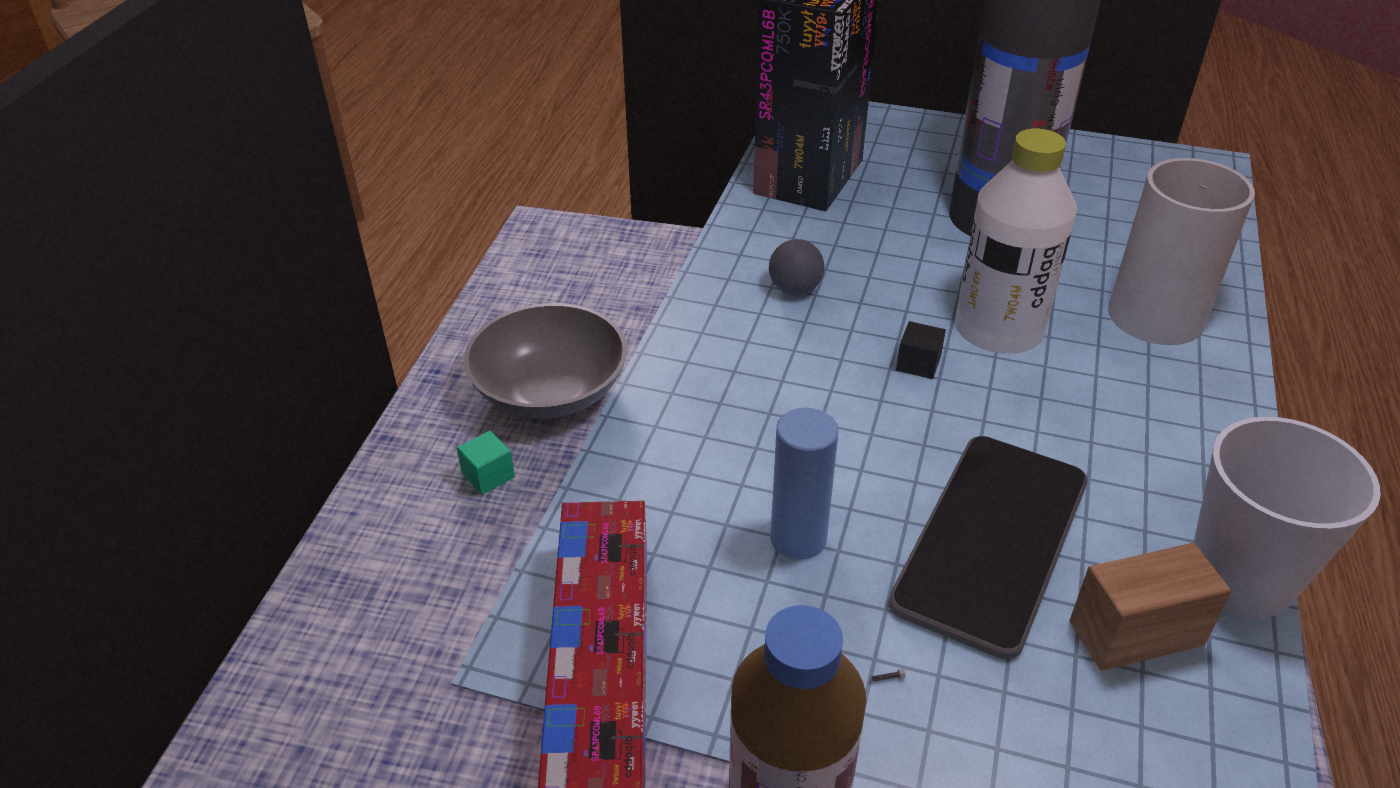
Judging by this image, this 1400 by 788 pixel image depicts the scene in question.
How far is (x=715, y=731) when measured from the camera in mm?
545

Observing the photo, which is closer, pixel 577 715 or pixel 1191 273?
pixel 577 715

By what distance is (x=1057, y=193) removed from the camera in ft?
2.266

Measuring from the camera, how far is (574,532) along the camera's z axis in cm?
59.0

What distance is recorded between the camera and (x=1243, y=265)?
32.80 inches

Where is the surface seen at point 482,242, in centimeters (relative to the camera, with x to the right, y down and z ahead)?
(-47.7, -33.3, 245.4)

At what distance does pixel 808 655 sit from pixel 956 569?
0.208m

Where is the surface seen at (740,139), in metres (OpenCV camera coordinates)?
(0.044, -0.277, 1.216)

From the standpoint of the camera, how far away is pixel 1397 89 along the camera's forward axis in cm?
297.0

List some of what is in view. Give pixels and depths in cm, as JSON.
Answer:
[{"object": "cylinder", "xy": [803, 482], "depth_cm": 58.3}, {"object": "bottle", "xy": [1017, 248], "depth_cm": 70.2}]

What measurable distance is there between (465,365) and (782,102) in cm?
32.5

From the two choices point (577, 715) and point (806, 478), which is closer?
point (577, 715)

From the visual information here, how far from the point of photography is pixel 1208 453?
68.6cm

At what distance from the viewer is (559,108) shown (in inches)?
114.66

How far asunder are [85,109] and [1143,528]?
2.139 ft

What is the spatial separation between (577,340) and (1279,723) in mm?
463

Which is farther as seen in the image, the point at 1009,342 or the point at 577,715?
the point at 1009,342

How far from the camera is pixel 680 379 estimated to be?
74.0cm
